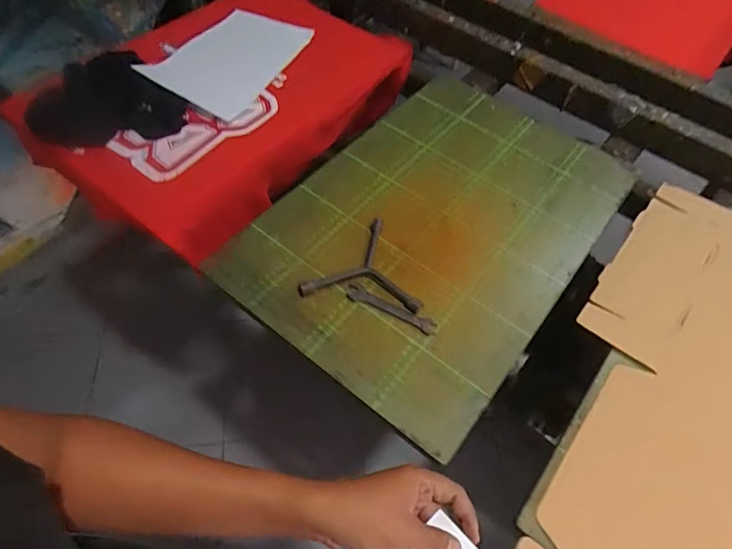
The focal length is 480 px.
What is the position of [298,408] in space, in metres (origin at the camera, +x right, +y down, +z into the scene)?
(-0.226, 0.448, 1.604)

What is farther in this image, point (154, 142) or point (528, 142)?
point (528, 142)

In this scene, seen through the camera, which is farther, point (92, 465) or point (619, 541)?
point (619, 541)

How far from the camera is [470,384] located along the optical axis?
569 mm

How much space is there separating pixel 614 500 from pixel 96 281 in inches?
66.24

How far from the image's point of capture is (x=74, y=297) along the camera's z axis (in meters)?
1.638

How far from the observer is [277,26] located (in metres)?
0.946

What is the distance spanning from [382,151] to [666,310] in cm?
47.7

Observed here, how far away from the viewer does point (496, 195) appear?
2.424 feet

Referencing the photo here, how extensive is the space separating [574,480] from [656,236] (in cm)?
36.8

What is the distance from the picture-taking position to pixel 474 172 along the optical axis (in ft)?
2.504

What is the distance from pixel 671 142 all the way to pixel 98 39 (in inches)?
61.67

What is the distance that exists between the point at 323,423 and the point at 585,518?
114.4 cm

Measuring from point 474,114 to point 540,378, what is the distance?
642mm

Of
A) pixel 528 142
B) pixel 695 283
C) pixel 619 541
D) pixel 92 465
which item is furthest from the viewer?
pixel 528 142

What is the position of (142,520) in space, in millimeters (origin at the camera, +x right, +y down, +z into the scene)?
(-170, 187, 365)

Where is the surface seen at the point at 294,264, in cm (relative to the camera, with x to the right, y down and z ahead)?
(-9.7, -1.3, 64.7)

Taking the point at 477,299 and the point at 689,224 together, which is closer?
the point at 477,299

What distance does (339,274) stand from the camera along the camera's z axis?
2.103ft

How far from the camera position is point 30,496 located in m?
0.278

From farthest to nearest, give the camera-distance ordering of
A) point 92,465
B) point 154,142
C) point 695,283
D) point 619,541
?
point 154,142 → point 695,283 → point 619,541 → point 92,465

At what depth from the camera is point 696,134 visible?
783 millimetres

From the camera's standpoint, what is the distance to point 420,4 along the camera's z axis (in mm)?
903
